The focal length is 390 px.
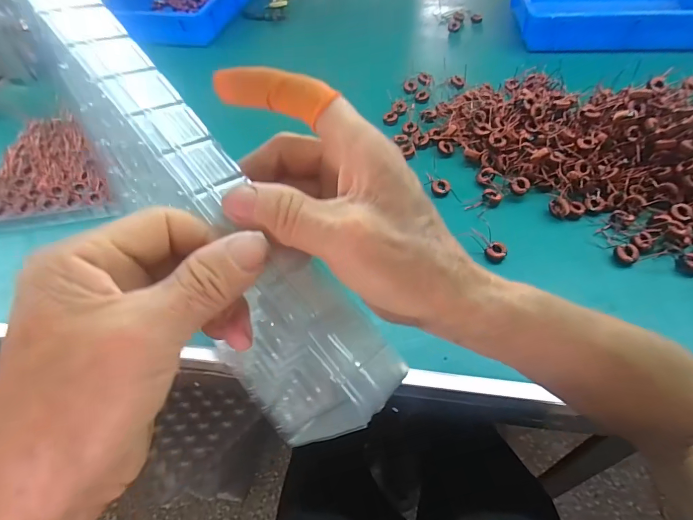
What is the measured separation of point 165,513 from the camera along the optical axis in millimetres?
984

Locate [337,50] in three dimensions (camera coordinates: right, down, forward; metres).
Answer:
(-0.018, -0.489, 0.931)

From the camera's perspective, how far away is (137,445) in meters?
0.157

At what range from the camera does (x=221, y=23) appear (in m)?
1.043

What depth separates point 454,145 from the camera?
64.1 cm

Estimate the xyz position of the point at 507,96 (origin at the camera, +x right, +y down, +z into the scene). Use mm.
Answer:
(294, -298, 708)

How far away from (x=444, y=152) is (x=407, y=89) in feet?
0.687

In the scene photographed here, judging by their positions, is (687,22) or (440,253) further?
(687,22)

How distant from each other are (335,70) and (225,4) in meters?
0.435

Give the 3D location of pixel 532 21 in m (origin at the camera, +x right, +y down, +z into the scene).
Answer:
(0.383, -0.488, 0.795)

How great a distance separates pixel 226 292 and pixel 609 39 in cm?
95.8

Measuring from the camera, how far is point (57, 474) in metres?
0.124

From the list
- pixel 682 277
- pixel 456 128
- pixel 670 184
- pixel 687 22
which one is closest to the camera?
pixel 682 277

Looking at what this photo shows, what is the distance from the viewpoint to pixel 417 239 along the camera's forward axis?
0.163m

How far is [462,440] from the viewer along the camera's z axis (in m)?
0.525

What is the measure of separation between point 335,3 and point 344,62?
355mm

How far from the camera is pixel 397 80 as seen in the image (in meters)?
0.793

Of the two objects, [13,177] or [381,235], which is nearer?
[381,235]

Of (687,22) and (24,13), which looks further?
(24,13)

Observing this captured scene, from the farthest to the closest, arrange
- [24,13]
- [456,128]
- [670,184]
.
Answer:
[24,13] > [456,128] > [670,184]

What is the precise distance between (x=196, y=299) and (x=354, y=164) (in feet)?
0.271

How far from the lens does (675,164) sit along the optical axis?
49.9 cm

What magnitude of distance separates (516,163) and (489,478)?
445 mm
